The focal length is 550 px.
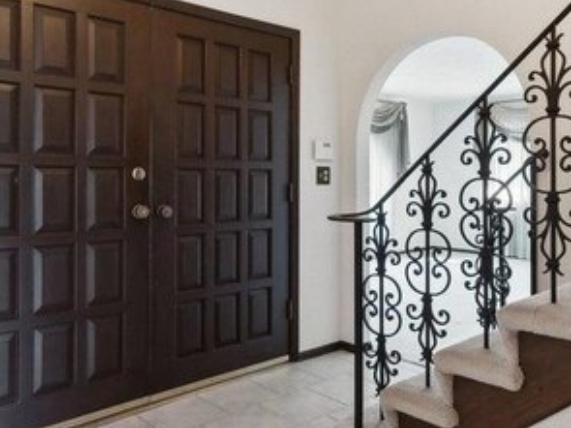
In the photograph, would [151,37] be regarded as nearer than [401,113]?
Yes

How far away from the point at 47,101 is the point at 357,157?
194 centimetres

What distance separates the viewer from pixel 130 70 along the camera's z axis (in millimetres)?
2860

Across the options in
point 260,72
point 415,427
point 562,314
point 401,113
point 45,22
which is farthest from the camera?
point 401,113

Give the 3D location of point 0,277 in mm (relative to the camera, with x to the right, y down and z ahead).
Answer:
(-1249, 266, 2615)

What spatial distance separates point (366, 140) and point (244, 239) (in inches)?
43.3

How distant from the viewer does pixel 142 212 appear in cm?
295

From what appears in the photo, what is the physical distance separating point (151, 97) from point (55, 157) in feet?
1.89

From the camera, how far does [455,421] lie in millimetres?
1971

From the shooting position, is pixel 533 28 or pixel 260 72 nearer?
pixel 533 28

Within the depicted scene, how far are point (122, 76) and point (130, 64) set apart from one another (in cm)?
8

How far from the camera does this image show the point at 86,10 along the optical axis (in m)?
2.71

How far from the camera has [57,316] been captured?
2.78m

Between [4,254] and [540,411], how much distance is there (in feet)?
7.46

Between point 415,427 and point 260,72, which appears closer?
point 415,427

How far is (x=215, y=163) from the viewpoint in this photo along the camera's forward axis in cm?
323

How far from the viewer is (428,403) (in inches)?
79.9

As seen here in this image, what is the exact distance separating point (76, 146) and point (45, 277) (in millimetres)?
631

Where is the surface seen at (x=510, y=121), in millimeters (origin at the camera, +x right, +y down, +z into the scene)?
(3526, -1467, 8221)

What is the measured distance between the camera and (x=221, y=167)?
10.7 feet

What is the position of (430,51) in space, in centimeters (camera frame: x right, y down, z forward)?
(135, -151, 487)

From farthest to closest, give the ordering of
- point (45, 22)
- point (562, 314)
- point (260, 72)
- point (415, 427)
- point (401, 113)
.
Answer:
point (401, 113)
point (260, 72)
point (45, 22)
point (415, 427)
point (562, 314)

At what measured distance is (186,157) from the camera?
3.11m
